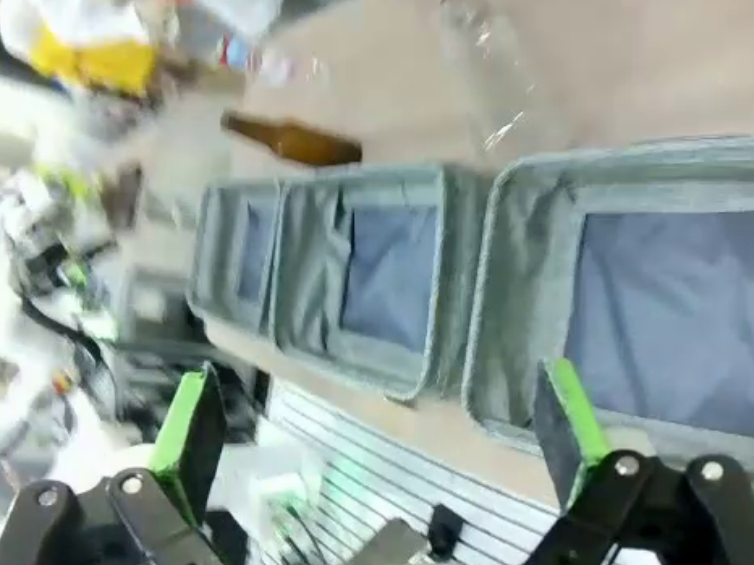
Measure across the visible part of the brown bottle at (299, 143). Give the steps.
Real size ≈ 18.3 cm
Opposite edges: (221, 117), (353, 161)
Size in pixels = √((353 − 221)² + (161 − 117)²) = 139 px
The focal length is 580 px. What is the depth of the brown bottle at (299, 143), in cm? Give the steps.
Distance = focal length × real size / size in pixels = 580 × 18.3 / 139 = 76.4 cm
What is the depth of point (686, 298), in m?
0.39
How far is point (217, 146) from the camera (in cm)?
203.7
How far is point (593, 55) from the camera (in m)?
0.51
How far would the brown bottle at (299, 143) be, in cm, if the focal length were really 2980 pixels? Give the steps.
Distance = focal length × real size / size in pixels = 2980 × 18.3 / 139 = 392.3 cm
